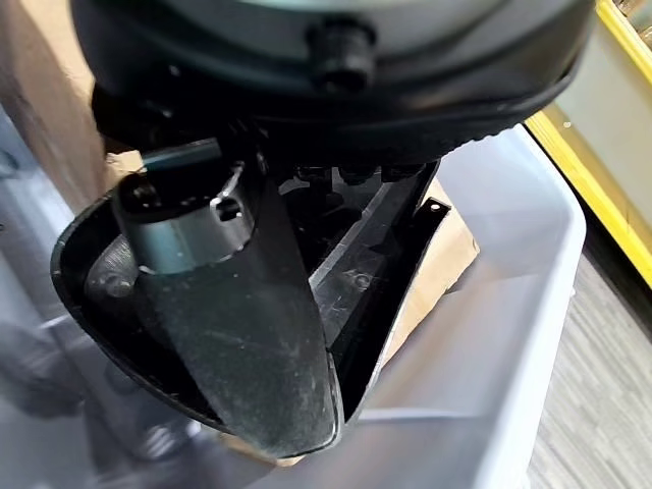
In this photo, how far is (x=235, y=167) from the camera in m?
0.05

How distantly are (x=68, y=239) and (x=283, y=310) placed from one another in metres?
0.08

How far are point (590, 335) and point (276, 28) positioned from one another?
127.4 cm

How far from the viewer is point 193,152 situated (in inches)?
2.11

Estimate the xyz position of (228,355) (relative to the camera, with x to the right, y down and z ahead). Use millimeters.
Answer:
(-20, 21, 63)

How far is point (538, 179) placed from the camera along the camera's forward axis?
22.6 centimetres

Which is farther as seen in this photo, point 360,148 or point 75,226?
point 75,226

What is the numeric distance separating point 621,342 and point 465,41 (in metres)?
1.46

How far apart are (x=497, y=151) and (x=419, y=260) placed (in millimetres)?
156

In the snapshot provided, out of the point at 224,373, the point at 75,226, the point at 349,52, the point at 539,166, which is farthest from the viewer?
the point at 539,166

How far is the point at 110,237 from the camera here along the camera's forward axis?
10.0 cm

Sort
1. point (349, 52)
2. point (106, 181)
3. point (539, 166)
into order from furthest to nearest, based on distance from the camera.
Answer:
point (539, 166) → point (106, 181) → point (349, 52)

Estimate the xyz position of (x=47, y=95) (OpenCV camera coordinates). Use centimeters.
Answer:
(-13.0, -7.4, 14.0)

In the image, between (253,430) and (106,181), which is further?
(106,181)

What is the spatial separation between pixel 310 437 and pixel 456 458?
7.4cm

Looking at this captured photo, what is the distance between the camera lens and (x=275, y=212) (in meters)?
0.06

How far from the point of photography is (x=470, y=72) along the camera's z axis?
1.87 inches

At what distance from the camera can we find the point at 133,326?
9.7 centimetres

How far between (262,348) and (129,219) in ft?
0.11

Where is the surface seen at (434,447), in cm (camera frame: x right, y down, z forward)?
(4.6, 8.3, 13.2)

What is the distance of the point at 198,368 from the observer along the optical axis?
65 mm

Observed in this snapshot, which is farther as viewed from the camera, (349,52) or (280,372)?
(280,372)

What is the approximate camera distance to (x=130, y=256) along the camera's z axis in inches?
3.91
